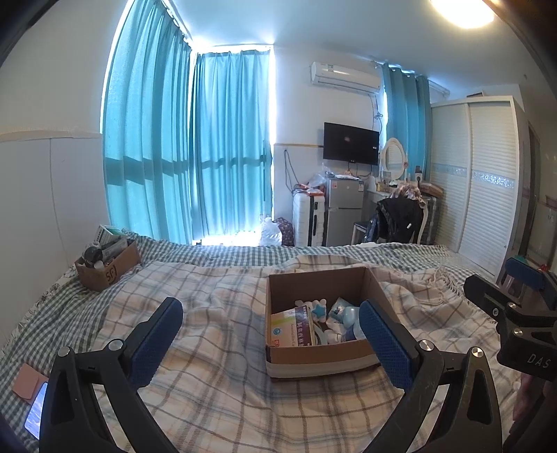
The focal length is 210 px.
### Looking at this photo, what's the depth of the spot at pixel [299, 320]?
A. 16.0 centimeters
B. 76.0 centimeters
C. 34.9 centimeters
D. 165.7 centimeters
C.

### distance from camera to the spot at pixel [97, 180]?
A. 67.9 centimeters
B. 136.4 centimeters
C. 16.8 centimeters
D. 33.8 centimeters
A.

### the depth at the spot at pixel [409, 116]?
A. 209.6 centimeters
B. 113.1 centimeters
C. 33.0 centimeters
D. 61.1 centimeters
A.

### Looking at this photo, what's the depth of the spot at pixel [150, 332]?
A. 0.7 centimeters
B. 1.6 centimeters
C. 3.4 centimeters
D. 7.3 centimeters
D.

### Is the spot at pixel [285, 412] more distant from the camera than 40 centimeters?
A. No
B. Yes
A.

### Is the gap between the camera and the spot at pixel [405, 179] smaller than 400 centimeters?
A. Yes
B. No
A.

